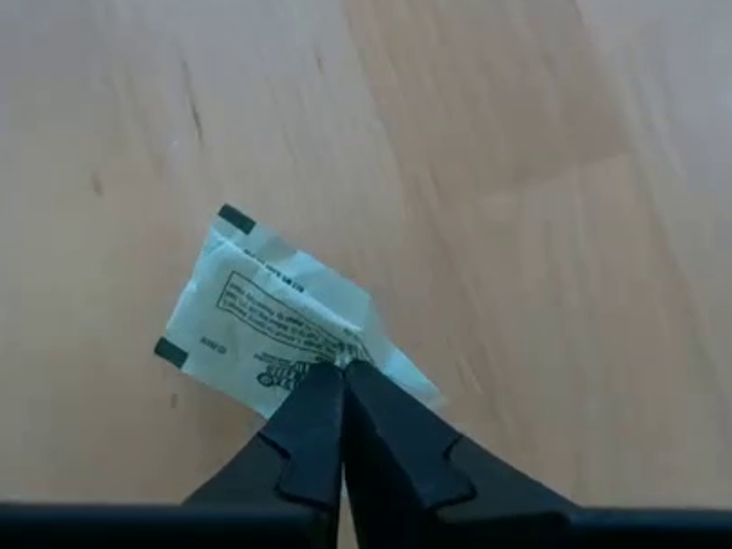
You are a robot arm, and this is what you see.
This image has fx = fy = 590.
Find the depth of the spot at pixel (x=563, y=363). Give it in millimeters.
119 millimetres
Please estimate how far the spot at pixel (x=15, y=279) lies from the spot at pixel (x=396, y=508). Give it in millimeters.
90 millimetres
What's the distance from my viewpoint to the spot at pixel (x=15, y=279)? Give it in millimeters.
112 millimetres
